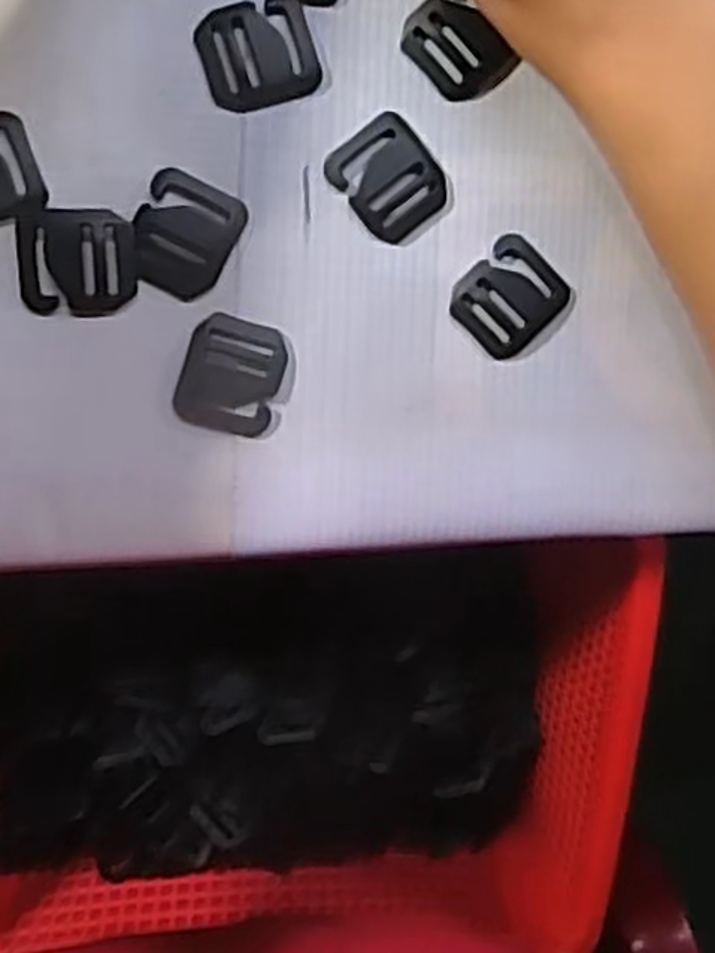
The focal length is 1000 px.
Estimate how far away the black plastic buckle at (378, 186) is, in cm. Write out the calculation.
Edges: (353, 136), (426, 223)
Actual size ≈ 3.7 cm
Apparent size = √((426 − 353)² + (223 − 136)²) = 114 px
Distance = focal length × actual size ÷ apparent size = 1000 × 3.7 ÷ 114 = 32.5 cm
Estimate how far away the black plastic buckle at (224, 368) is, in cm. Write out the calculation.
Edges: (253, 322), (219, 433)
Actual size ≈ 3.7 cm
Apparent size = √((253 − 219)² + (433 − 322)²) = 116 px
Distance = focal length × actual size ÷ apparent size = 1000 × 3.7 ÷ 116 = 31.9 cm
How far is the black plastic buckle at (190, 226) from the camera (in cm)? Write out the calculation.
Edges: (208, 184), (155, 287)
Actual size ≈ 3.6 cm
Apparent size = √((208 − 155)² + (287 − 184)²) = 116 px
Distance = focal length × actual size ÷ apparent size = 1000 × 3.6 ÷ 116 = 31.0 cm
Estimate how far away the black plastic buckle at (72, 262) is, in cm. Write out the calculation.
Edges: (19, 263), (137, 263)
Actual size ≈ 3.6 cm
Apparent size = 137 − 19 = 118 px
Distance = focal length × actual size ÷ apparent size = 1000 × 3.6 ÷ 118 = 30.5 cm
